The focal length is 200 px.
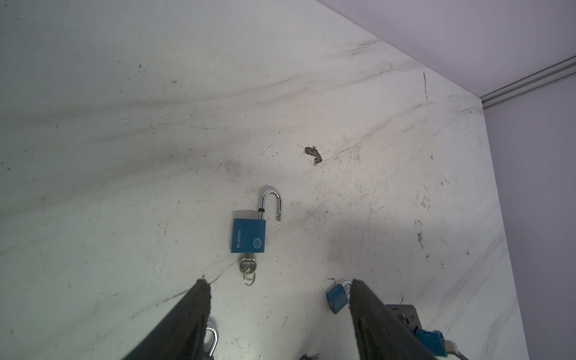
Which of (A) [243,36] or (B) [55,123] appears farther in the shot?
(A) [243,36]

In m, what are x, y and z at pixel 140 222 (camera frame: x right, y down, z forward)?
(-0.139, 0.041, 0.198)

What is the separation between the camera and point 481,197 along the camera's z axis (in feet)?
1.616

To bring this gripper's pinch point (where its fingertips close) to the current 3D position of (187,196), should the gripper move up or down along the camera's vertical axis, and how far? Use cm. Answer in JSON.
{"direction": "up", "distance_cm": 3.1}

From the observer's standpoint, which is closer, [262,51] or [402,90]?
[262,51]

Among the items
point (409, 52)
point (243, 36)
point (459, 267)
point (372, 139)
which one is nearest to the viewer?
point (243, 36)

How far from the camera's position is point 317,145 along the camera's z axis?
12.08 inches

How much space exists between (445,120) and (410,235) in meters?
0.302

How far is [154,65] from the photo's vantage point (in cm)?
22.9

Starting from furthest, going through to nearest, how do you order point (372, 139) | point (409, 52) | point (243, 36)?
point (409, 52), point (372, 139), point (243, 36)

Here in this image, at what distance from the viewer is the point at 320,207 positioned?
289 millimetres

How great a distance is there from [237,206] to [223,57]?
0.602 feet

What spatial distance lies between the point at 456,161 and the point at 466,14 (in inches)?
10.93

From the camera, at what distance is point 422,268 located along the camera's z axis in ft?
1.171

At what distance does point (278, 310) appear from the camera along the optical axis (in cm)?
23.8

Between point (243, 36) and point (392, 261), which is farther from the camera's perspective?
point (392, 261)

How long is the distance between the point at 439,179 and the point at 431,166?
3.4 cm

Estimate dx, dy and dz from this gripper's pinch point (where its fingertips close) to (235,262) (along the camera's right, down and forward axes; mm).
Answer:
(-53, 39, 134)

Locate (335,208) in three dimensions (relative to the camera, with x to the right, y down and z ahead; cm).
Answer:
(7.9, 4.4, 30.0)

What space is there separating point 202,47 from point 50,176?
0.200 m

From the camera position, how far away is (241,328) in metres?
0.218

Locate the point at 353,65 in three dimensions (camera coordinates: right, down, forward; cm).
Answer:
(13.2, -19.4, 37.6)

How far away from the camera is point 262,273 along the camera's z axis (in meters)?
0.238

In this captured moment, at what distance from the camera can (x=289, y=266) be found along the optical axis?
0.832 ft

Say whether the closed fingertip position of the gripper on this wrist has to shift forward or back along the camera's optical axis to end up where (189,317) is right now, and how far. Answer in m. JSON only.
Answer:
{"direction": "back", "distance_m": 0.020}

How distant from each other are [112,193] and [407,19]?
0.570 metres

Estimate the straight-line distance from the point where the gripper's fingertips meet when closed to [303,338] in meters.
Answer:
0.201
